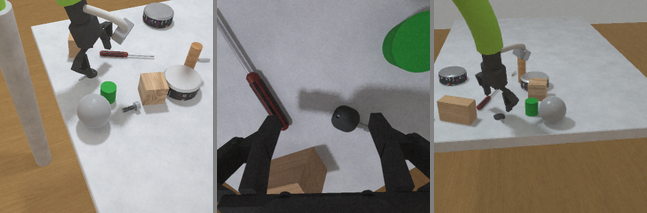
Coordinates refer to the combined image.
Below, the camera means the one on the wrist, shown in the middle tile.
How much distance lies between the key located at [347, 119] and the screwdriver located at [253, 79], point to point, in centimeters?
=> About 10.4 cm
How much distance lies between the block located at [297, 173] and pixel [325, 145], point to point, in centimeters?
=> About 4.6 cm
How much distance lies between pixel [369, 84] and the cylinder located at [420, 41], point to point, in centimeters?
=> About 5.5 cm
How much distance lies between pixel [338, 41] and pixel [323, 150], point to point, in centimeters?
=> About 12.0 cm
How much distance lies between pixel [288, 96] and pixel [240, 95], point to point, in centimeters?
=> About 6.2 cm
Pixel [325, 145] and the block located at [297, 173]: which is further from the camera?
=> Pixel [325, 145]
